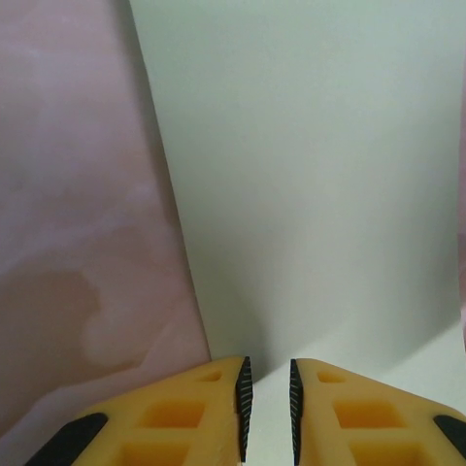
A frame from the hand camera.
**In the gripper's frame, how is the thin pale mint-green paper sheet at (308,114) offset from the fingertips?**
right: 0.009m, up: 0.058m and forward: 0.024m

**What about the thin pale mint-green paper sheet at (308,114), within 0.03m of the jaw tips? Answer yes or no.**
no

